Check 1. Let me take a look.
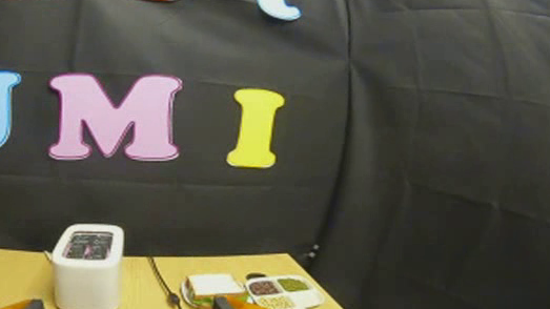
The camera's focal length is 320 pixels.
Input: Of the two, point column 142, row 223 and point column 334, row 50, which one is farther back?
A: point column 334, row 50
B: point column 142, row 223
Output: A: point column 334, row 50
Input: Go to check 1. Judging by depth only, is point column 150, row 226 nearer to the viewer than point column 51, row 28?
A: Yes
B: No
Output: B: No
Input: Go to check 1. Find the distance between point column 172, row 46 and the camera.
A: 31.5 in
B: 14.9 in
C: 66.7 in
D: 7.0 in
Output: A: 31.5 in
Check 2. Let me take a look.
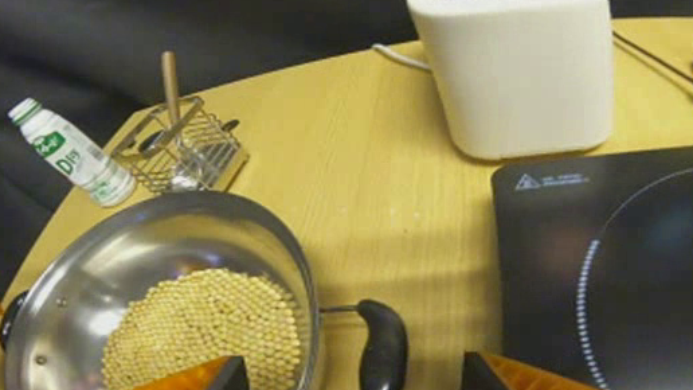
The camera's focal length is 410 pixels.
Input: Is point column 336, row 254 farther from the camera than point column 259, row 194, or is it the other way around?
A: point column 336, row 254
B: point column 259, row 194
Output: B: point column 259, row 194
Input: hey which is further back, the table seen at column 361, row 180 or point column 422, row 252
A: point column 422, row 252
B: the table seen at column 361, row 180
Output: B: the table seen at column 361, row 180
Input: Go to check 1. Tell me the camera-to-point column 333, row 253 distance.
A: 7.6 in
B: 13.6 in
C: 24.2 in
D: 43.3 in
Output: D: 43.3 in
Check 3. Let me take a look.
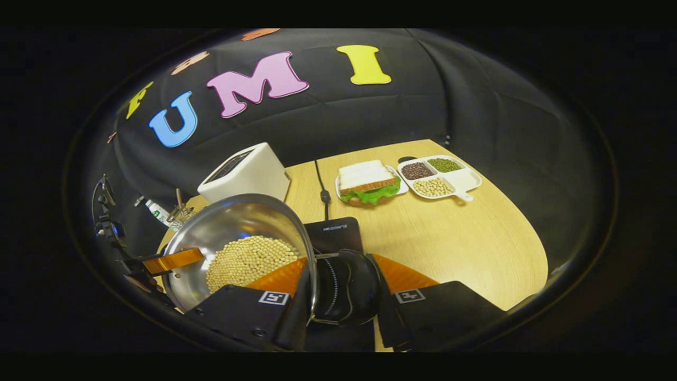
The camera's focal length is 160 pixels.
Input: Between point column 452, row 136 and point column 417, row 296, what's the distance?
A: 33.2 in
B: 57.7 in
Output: A: 33.2 in
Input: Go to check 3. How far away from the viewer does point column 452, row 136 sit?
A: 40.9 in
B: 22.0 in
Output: B: 22.0 in
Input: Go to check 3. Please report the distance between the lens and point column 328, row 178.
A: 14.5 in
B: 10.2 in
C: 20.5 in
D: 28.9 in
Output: A: 14.5 in
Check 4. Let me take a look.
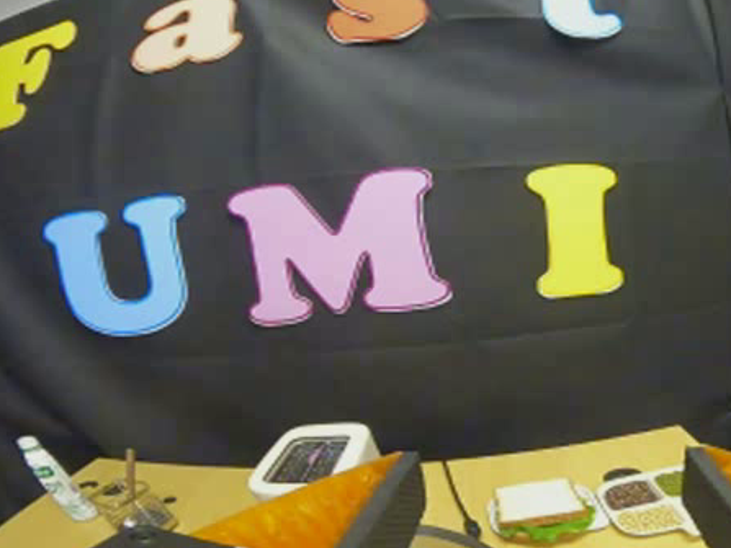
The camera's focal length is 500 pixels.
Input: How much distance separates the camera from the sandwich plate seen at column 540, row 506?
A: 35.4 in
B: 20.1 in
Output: B: 20.1 in
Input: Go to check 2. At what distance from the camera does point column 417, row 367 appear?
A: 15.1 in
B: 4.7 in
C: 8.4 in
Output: C: 8.4 in
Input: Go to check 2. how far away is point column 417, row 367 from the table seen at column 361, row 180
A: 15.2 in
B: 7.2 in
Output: B: 7.2 in
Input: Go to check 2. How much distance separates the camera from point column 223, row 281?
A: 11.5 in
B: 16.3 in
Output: A: 11.5 in
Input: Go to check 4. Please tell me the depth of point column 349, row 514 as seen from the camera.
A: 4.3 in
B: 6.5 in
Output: A: 4.3 in
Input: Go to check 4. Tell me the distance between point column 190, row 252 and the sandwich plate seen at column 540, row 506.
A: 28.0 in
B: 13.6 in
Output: A: 28.0 in
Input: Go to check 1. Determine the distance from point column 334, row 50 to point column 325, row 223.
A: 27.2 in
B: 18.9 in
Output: A: 27.2 in
